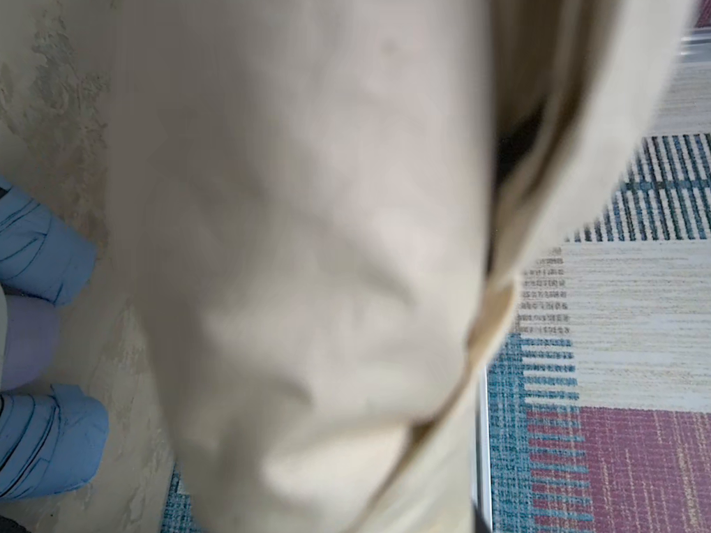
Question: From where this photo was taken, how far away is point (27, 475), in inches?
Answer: 15 inches.

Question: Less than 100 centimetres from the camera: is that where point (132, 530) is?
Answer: Yes.

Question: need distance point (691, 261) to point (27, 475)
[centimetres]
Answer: 74 centimetres.

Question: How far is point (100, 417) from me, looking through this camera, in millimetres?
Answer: 439 millimetres.

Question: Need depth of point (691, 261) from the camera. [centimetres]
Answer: 62 centimetres.

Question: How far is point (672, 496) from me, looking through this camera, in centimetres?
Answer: 54 centimetres.

